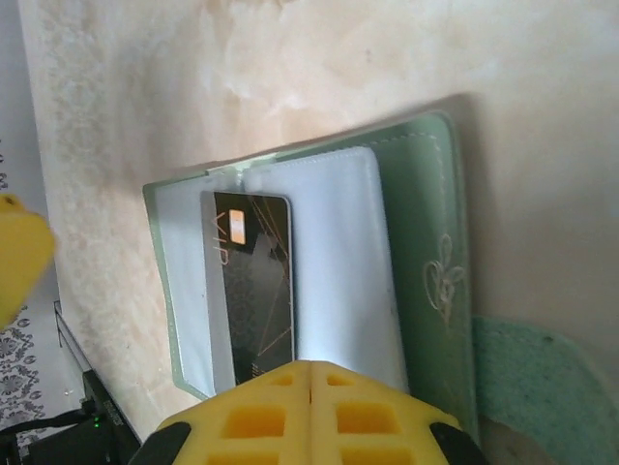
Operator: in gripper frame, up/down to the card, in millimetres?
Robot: Measured in the wrist cam image, the card's vertical distance from the end effector's aim line is 18 mm up.
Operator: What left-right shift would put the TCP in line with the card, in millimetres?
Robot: Measured sideways from the fingers, the position of the card is 20 mm left.
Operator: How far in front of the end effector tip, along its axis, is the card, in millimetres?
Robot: The approach-axis offset between the TCP and the card is 42 mm.
